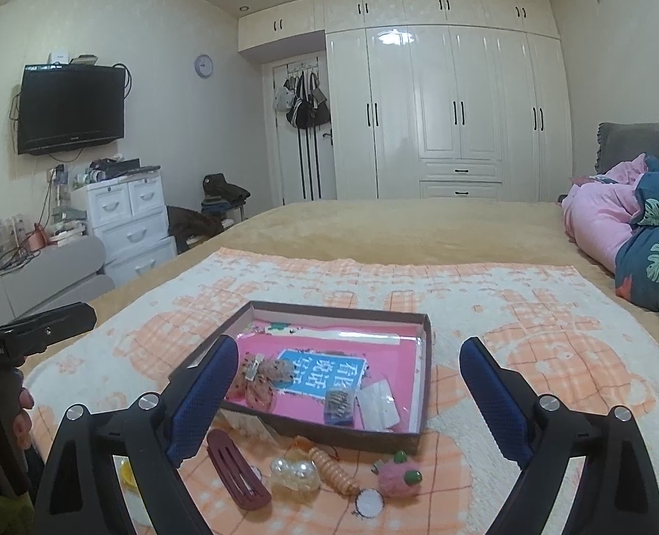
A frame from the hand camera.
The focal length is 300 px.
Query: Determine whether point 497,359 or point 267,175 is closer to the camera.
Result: Point 497,359.
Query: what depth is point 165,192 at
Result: 199 cm.
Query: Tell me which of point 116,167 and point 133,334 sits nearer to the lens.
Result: Point 133,334.
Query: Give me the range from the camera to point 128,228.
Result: 136 cm.
